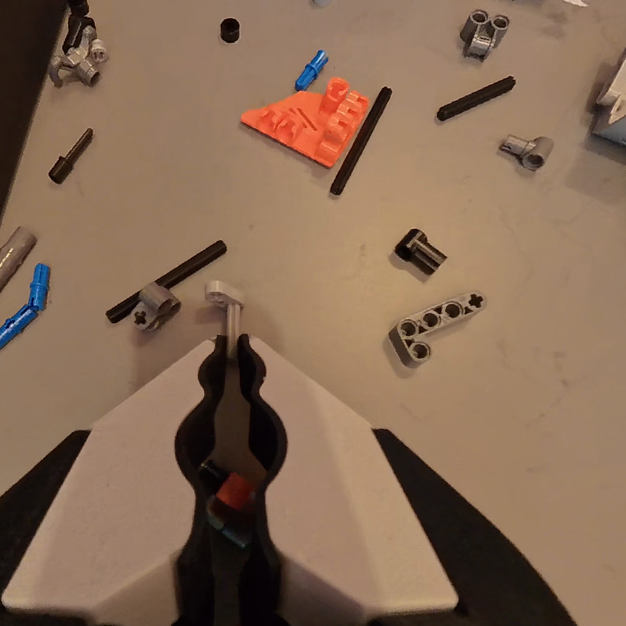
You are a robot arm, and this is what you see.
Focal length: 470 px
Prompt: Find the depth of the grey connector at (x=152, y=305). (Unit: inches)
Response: ~5.6 inches

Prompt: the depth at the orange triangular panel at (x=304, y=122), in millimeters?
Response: ~189 millimeters

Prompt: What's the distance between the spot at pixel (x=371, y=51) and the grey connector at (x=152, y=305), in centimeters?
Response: ~13.5 centimeters

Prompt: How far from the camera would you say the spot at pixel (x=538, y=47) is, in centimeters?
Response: ~21.8 centimeters

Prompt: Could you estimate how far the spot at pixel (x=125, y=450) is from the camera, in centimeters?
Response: ~8.1 centimeters

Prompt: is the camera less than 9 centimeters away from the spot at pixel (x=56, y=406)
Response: No

